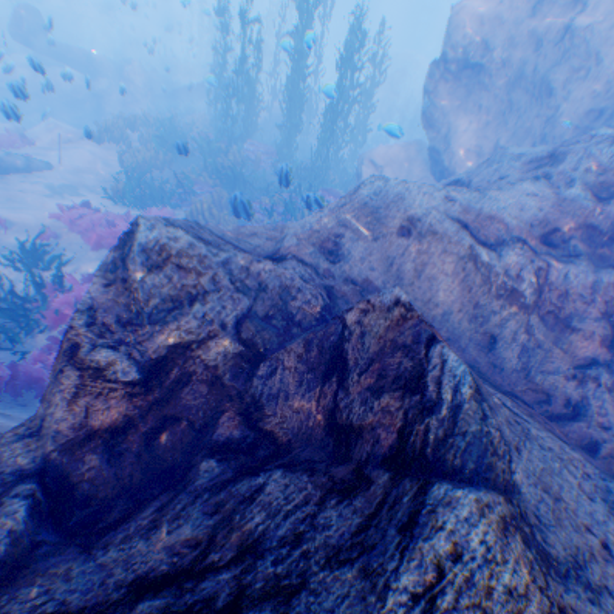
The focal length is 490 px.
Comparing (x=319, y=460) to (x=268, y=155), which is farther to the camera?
(x=268, y=155)

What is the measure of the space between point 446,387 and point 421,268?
366 centimetres

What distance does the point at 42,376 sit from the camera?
819 cm

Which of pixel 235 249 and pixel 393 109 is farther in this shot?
pixel 393 109

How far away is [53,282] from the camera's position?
10839 millimetres

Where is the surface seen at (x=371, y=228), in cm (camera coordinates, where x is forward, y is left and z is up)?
(721, -93, 106)

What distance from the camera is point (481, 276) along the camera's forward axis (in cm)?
683

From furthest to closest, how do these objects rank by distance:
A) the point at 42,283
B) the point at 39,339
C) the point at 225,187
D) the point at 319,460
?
the point at 225,187
the point at 42,283
the point at 39,339
the point at 319,460

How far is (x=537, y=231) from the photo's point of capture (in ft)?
25.7

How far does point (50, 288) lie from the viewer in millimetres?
10203

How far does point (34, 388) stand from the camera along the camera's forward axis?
818 centimetres

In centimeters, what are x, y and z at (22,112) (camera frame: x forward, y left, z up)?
(2917, 1541, 1029)

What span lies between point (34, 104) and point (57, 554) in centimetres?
3133

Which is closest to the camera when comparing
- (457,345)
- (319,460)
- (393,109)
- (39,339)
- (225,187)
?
(319,460)

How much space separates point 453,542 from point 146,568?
1977 millimetres

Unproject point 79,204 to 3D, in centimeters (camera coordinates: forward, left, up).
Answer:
(1585, 688, 297)

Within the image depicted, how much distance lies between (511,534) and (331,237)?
5.06 metres

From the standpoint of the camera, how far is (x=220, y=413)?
462cm

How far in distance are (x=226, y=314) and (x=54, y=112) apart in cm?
2954

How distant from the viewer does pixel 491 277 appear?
22.4 feet

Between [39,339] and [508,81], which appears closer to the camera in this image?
[39,339]

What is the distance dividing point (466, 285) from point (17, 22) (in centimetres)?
2820

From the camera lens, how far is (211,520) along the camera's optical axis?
133 inches
